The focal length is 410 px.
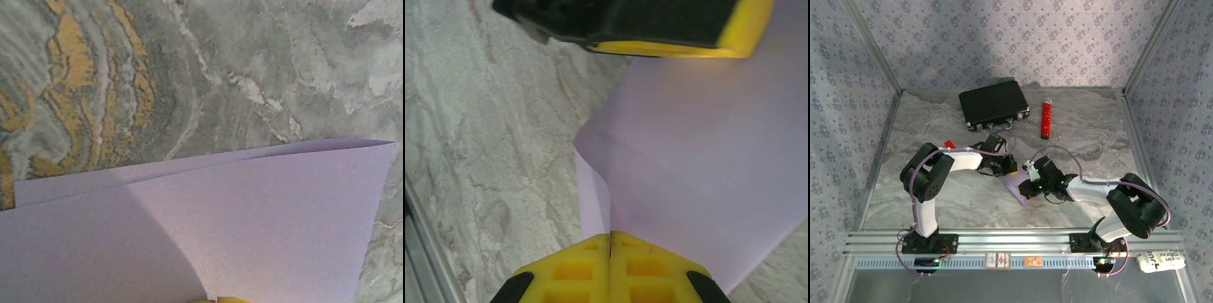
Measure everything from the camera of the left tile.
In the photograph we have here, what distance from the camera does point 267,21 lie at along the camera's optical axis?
7.9 centimetres

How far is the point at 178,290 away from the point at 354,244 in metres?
0.071

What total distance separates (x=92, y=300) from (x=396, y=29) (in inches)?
4.02

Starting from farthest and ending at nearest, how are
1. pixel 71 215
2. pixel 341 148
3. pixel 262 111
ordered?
pixel 341 148 → pixel 262 111 → pixel 71 215

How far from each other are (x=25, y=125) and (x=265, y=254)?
0.066 m

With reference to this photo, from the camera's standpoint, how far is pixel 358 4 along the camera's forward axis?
97 mm

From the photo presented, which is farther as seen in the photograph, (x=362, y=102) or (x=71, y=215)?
(x=362, y=102)

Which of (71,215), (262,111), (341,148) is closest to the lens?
(71,215)

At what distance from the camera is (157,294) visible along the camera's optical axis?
7.9cm

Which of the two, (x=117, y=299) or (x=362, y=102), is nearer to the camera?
(x=117, y=299)

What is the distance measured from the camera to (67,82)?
57 millimetres

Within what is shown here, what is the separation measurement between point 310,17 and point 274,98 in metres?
0.019

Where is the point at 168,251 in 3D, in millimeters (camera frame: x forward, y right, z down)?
(78, -6, 19)

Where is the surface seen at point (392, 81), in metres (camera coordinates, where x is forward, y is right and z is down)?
(0.117, 0.055, -0.020)

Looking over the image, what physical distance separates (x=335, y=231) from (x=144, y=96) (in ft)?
0.257

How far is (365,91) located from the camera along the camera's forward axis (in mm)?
109

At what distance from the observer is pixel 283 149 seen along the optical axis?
0.304 feet

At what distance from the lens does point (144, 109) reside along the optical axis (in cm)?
6.6

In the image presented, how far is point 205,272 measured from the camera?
0.086m

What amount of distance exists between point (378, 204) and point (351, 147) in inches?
1.26

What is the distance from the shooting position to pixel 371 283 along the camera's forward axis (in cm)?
14.9

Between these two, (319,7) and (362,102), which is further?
(362,102)

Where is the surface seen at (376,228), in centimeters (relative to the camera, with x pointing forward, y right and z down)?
(13.8, 6.1, 2.6)
